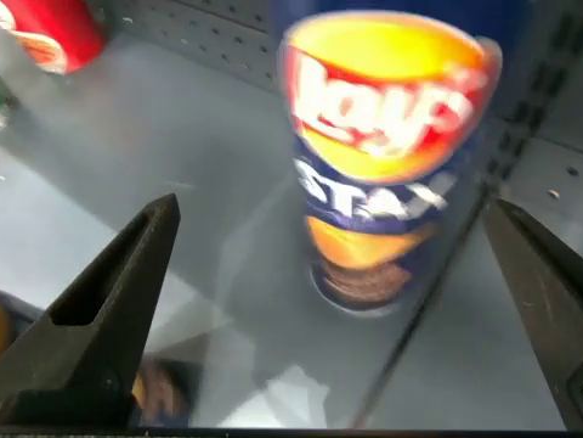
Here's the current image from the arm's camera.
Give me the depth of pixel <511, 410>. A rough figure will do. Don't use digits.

one hundred ninety-one millimetres

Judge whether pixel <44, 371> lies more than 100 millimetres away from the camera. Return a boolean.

false

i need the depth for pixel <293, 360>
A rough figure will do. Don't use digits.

two hundred twenty-five millimetres

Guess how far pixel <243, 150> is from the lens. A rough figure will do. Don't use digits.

three hundred six millimetres

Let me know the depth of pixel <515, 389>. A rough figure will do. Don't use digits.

one hundred ninety-five millimetres

